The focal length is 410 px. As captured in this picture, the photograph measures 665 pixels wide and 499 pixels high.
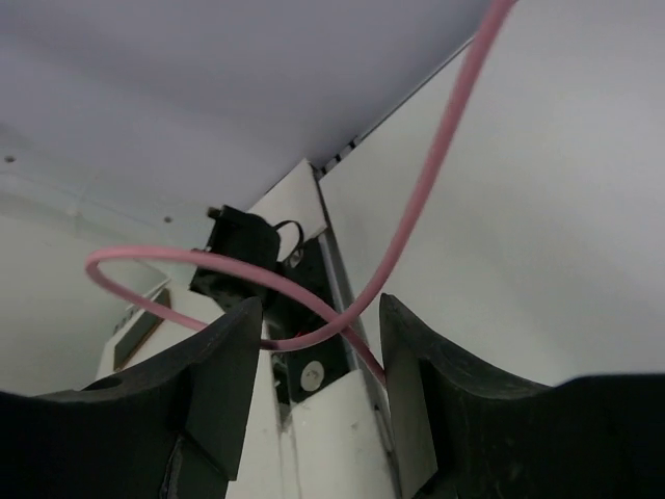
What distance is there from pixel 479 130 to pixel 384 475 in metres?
0.331

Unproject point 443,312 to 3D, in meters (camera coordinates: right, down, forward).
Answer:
(0.090, 0.050, 0.341)

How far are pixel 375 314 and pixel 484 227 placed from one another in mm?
127

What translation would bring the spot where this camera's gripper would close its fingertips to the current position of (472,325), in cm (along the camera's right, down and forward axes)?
(11.2, 3.7, 16.7)

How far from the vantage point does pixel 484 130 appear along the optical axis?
41.2 cm

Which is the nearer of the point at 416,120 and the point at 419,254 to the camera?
the point at 419,254

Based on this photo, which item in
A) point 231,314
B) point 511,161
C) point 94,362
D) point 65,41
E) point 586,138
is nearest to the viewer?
point 231,314

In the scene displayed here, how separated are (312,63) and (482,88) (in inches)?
9.34

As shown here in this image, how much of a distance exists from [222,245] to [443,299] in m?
0.194

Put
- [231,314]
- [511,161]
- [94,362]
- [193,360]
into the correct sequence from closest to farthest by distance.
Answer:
[193,360] < [231,314] < [511,161] < [94,362]

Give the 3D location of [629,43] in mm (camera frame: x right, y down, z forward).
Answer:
(249, -177, 343)

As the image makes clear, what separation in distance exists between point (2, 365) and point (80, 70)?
30.42 inches

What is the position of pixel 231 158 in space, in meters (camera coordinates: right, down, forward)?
(-0.160, -0.146, 0.637)

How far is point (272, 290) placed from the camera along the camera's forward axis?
39.2 centimetres

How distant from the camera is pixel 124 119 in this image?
57.1 centimetres

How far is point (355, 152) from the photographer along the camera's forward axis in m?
0.568

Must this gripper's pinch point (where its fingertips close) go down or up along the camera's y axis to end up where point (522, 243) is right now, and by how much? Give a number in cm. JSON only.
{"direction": "up", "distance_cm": 2.6}

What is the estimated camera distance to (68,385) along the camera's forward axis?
3.330ft

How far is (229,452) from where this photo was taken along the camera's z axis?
10.2cm

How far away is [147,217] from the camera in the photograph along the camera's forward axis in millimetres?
337

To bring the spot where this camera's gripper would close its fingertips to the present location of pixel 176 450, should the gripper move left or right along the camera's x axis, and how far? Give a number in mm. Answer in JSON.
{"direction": "left", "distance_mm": 22}

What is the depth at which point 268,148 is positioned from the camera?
633 millimetres

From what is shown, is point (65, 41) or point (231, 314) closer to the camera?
point (231, 314)

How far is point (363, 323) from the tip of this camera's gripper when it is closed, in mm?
255

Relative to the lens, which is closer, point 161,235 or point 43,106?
point 161,235

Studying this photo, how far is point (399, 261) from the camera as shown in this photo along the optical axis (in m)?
0.405

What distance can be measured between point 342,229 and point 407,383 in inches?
16.14
